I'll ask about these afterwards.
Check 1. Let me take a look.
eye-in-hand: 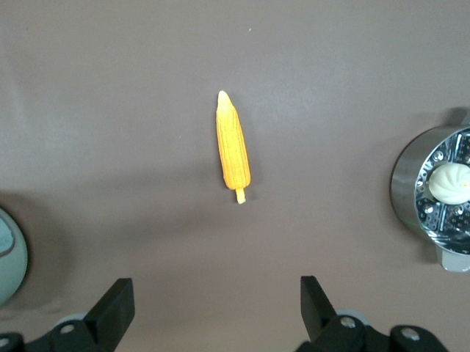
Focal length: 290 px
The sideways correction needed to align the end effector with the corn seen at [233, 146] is 7 millimetres to the right.
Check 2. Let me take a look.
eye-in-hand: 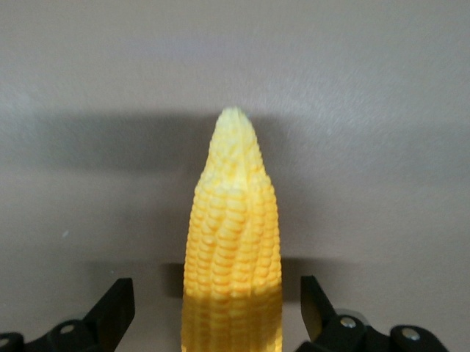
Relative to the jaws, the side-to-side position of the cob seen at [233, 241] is 9 millimetres to the right.
